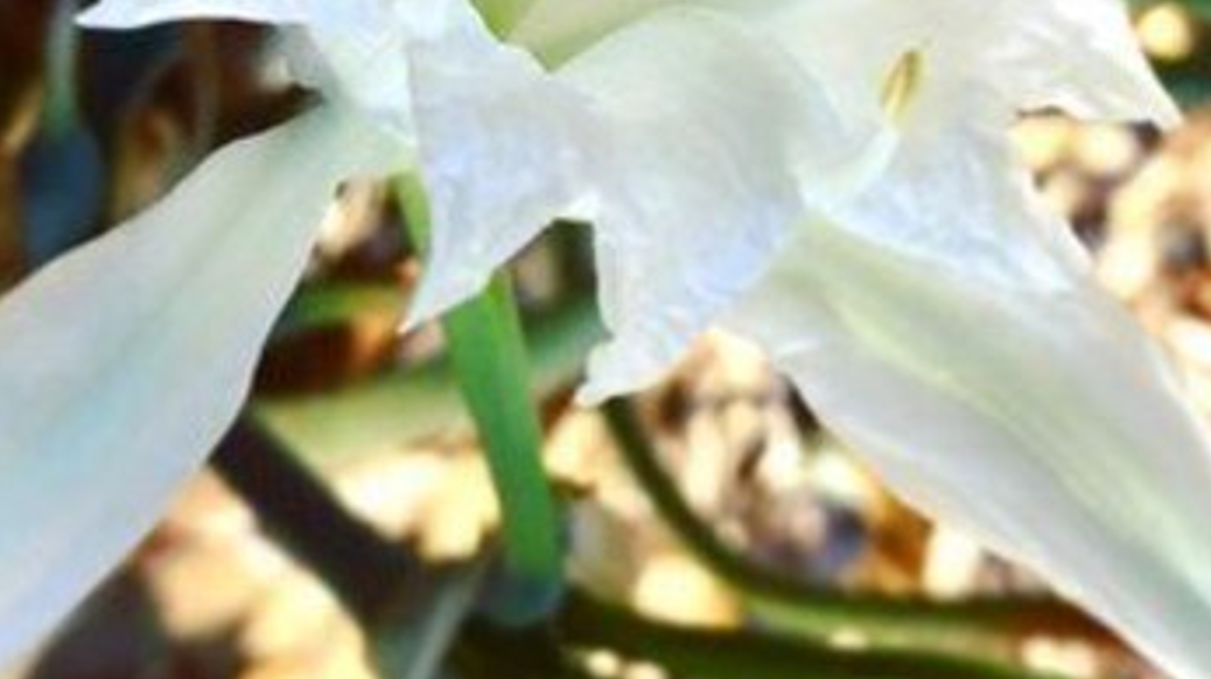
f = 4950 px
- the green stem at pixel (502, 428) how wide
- about 0.4 centimeters
